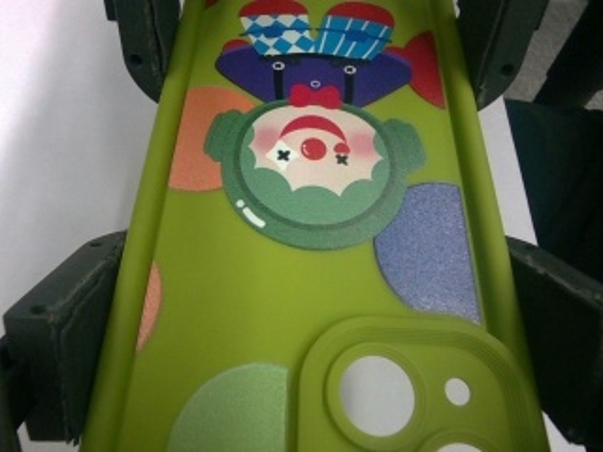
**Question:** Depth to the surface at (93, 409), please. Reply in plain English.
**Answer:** Along the camera's viewing axis, the surface at (93, 409) is 6 cm out.

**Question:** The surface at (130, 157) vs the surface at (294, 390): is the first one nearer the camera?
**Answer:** no

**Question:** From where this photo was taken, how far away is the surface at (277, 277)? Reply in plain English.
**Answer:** Relative to the camera, the surface at (277, 277) sits at a depth of 7 cm.

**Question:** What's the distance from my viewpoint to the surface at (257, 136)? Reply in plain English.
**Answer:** As far as I can tell, the surface at (257, 136) is 9 cm from the camera.

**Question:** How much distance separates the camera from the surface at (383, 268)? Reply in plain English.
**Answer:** The depth of the surface at (383, 268) is 7 cm.

